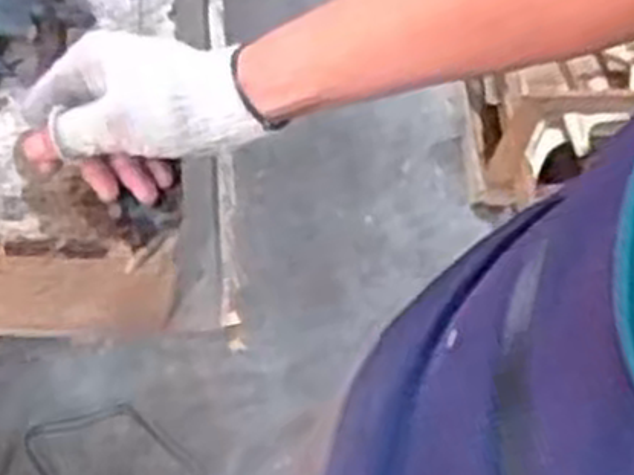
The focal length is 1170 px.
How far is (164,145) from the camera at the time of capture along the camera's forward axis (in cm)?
61.9

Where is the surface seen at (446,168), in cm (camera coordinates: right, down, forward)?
(16.4, -9.0, 157.4)

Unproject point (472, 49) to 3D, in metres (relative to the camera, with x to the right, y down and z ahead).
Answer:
(0.067, -0.083, 0.531)

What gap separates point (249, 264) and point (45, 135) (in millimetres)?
779

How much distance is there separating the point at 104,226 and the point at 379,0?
0.668 feet

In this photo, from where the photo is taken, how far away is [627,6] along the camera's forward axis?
1.620ft

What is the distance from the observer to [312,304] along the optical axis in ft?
4.69

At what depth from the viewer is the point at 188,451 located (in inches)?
52.48

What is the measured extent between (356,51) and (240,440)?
857mm

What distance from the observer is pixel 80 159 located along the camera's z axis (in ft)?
2.06

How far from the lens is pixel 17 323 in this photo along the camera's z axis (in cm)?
71.7

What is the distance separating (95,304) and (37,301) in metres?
0.04

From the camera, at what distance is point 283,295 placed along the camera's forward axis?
4.646 feet

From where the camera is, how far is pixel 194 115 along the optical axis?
0.61 metres

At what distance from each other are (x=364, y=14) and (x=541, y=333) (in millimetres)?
211

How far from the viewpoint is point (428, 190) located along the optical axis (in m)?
1.56

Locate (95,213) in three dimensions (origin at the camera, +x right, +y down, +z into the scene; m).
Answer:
(-0.124, -0.014, 0.648)
